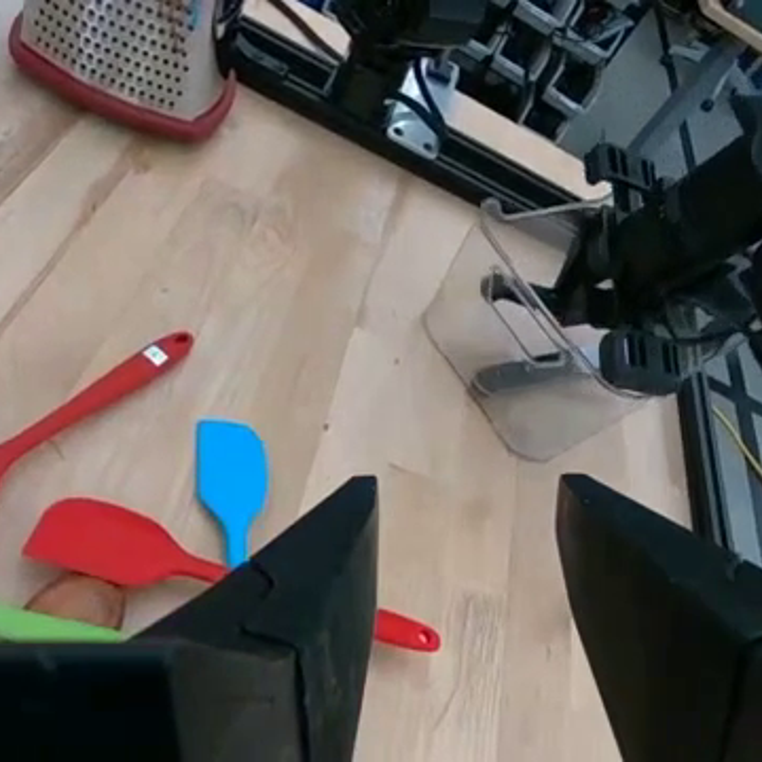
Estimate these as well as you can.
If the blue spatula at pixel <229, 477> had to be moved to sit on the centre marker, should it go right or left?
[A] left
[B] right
[B]
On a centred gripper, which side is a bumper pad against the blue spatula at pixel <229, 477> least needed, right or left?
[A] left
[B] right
[B]
